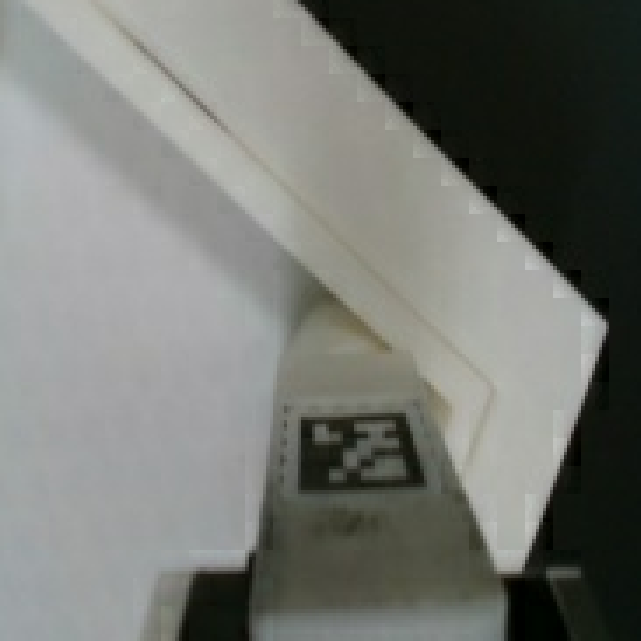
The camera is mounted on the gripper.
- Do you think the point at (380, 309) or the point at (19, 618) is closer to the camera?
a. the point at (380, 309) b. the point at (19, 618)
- a
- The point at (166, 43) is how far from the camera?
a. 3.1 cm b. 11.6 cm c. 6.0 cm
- b
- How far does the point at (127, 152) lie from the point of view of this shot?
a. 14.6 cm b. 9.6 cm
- a
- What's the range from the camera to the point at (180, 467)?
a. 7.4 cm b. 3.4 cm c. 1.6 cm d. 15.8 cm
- d
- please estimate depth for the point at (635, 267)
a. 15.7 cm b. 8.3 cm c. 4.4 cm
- a
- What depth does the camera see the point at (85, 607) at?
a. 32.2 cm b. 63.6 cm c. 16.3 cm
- c
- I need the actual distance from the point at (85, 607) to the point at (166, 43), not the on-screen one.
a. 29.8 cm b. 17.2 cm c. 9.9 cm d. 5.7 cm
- c
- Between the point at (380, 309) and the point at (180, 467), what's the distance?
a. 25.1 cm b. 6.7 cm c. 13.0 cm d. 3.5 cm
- b
